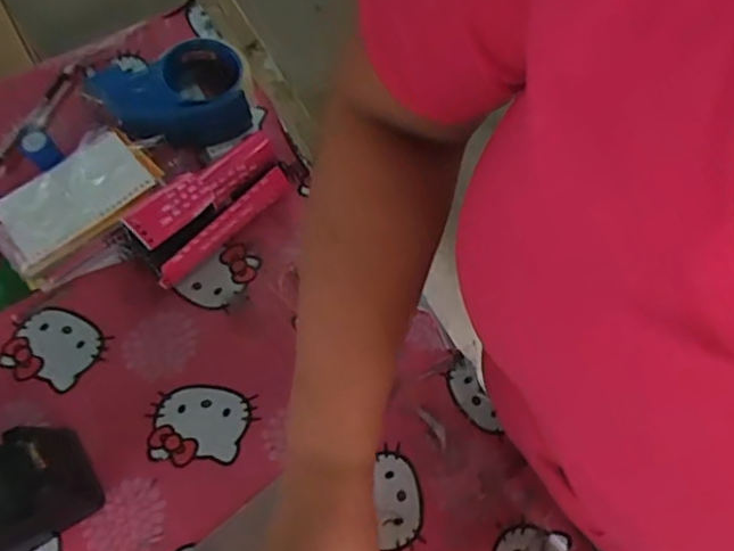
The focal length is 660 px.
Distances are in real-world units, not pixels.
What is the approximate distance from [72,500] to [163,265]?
20.8 centimetres

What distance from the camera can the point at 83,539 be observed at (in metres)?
0.558

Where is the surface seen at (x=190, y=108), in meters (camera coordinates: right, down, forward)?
(-0.170, -0.161, 0.659)

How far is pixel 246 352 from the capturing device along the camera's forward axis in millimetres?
617

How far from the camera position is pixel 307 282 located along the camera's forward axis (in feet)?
1.224

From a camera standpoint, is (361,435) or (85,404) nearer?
(361,435)

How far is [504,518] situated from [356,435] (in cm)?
23.3

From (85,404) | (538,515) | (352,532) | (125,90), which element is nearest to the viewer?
(352,532)

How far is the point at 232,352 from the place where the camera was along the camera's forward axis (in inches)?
24.33

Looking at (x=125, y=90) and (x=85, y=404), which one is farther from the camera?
(x=125, y=90)

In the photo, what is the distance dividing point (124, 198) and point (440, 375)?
0.333m

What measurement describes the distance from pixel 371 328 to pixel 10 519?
321 mm

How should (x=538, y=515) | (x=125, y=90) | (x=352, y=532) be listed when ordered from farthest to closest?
(x=125, y=90) → (x=538, y=515) → (x=352, y=532)

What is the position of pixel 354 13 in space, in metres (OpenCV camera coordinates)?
(-0.028, -0.628, 1.616)

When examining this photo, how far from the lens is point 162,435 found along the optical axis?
589mm

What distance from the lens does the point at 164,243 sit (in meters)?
0.601

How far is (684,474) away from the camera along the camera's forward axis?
242 millimetres

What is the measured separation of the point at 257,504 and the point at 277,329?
15.5cm

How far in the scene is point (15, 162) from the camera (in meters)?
0.694

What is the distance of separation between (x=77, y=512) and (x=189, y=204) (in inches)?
10.65

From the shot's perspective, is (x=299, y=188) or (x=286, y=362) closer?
(x=286, y=362)

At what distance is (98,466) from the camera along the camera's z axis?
0.580 metres

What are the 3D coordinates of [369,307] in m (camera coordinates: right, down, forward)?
(0.002, 0.019, 0.381)
